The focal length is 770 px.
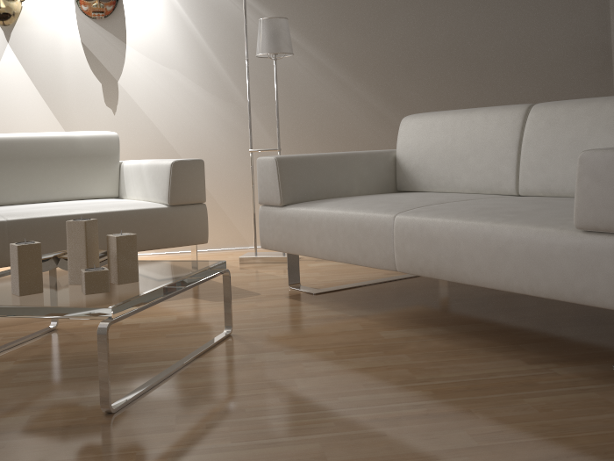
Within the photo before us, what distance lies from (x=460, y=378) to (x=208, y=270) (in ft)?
2.75

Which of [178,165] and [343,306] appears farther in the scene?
[178,165]

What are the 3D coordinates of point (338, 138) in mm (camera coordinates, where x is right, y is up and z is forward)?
(194, 575, 4759)

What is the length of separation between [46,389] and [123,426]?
41cm

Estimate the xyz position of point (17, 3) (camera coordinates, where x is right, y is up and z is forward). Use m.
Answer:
(-1.68, 1.31, 4.31)

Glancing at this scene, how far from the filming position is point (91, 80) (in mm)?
4489

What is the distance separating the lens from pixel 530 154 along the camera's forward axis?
2.82 meters

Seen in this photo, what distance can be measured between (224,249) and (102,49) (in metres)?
1.41

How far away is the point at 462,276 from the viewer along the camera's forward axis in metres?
2.30

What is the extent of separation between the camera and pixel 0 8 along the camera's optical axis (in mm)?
4244

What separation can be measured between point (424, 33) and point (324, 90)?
0.74 metres

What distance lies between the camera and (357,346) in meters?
2.40

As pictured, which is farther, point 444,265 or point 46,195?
point 46,195

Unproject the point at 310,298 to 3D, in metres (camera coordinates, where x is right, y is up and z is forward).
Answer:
(0.01, -0.27, 3.16)

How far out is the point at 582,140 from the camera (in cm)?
263

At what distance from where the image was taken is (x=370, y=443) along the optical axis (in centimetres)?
165

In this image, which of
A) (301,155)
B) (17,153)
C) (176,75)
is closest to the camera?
(301,155)

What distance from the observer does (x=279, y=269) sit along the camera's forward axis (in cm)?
392

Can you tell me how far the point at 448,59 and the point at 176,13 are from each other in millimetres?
1731

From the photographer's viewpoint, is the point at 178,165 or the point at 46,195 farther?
the point at 46,195

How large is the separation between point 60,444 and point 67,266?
85 cm

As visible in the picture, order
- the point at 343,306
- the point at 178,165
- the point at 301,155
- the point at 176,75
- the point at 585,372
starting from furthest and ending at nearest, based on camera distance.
the point at 176,75
the point at 178,165
the point at 301,155
the point at 343,306
the point at 585,372

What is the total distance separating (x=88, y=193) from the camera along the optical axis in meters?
3.82
